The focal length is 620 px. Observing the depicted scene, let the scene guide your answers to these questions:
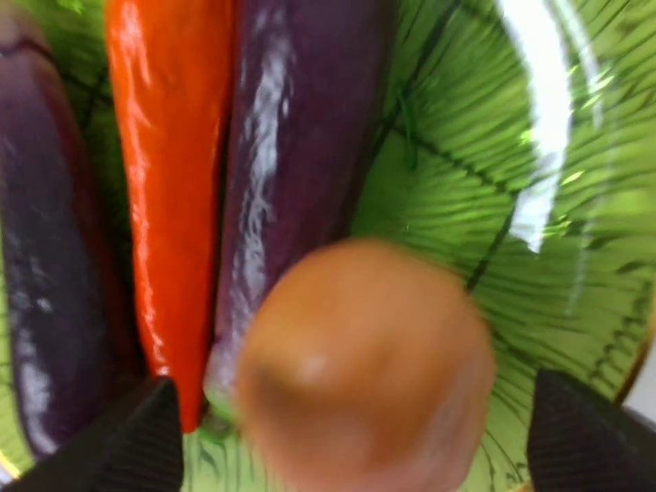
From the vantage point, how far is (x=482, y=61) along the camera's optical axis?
182 millimetres

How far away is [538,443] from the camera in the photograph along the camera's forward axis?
0.368 ft

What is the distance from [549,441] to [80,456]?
2.97 inches

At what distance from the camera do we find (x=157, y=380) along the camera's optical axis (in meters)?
0.113

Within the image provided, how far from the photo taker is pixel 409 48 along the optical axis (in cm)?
18.1

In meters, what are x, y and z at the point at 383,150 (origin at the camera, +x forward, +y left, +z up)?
(0.190, -0.017, 0.029)

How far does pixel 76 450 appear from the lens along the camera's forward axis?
88 millimetres

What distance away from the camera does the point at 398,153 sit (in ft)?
0.623

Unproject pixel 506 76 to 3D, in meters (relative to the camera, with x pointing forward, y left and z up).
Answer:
(0.182, -0.052, 0.050)

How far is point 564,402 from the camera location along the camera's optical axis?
0.330 ft

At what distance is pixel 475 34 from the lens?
7.13 inches

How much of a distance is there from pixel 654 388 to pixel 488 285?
0.233 feet

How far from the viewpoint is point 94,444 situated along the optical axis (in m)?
0.089

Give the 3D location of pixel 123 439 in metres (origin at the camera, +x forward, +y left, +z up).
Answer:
(0.092, 0.030, -0.029)
